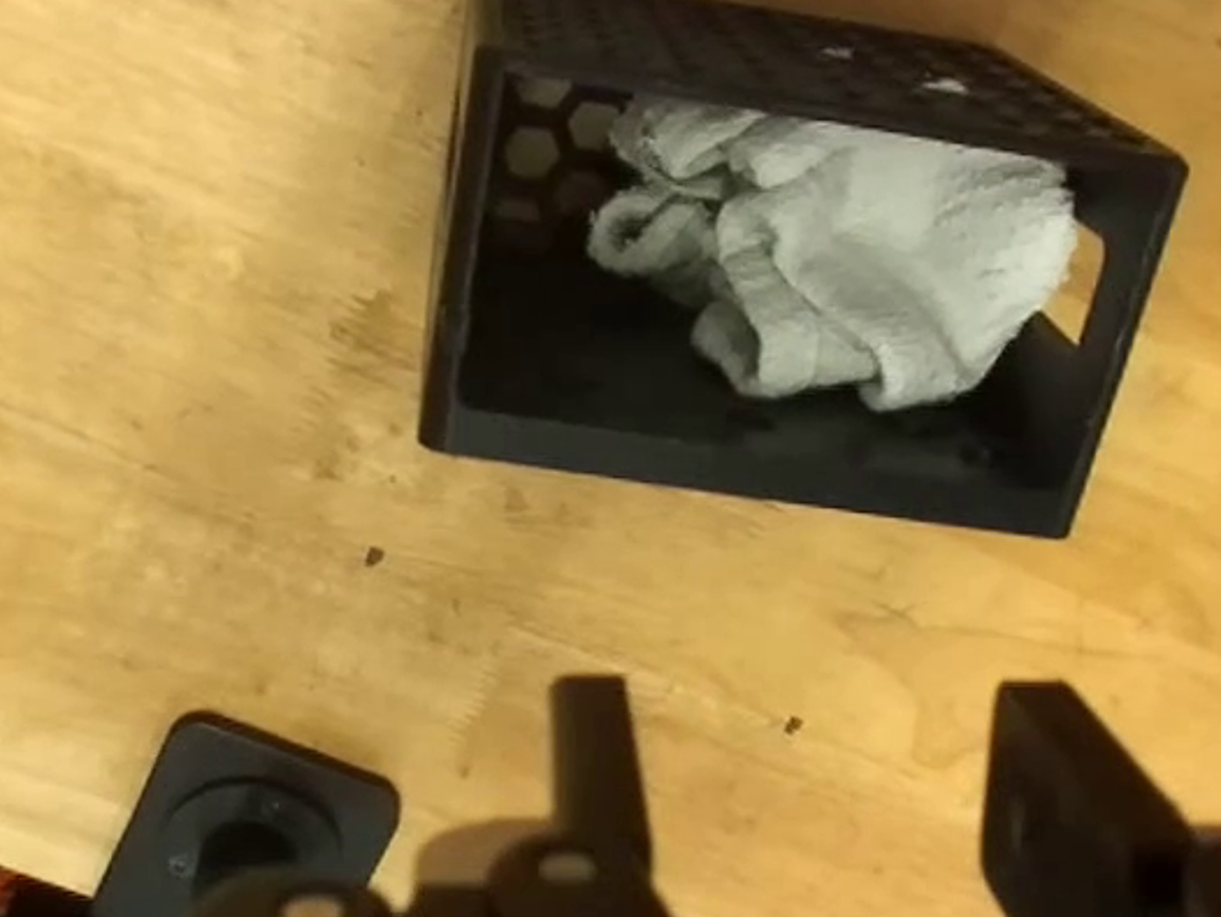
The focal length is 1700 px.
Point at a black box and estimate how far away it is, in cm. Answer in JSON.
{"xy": [778, 467], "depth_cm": 35.3}
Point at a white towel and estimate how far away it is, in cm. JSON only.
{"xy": [876, 254], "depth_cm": 36.4}
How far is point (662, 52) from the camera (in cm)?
34.6
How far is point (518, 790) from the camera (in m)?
0.531
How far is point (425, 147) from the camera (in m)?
0.442
